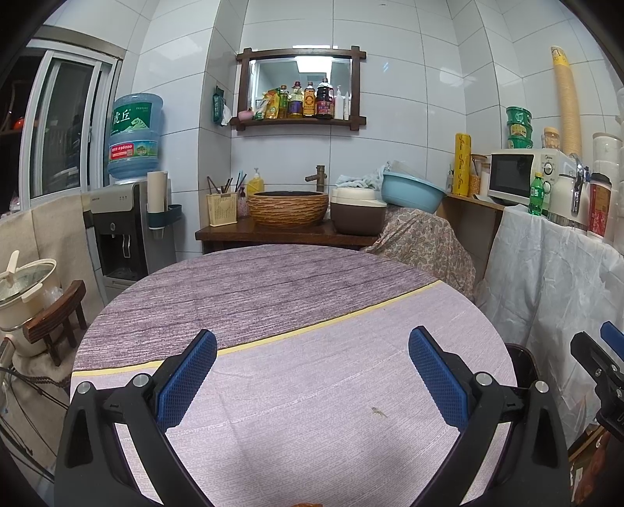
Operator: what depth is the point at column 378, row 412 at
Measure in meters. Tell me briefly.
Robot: About 0.219 m.
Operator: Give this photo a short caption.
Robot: Robot arms over a cloth-covered table
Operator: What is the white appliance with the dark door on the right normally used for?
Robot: Heating food
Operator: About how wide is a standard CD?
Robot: A standard CD is about 12 centimetres across.
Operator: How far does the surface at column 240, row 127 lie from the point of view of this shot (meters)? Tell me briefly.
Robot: Roughly 1.191 m.
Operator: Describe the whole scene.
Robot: Two dark gripper arms with blue pads reach over a rounded table covered in a purple-grey cloth with a yellow stripe. Behind it is a white-tiled wall with a wood-framed mirror, and a wooden counter holding a round woven-looking basin. A water dispenser stands to the left, and a microwave sits among bottles and containers to the right.
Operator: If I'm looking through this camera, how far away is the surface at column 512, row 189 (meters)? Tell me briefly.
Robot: Roughly 0.727 m from the viewpoint.
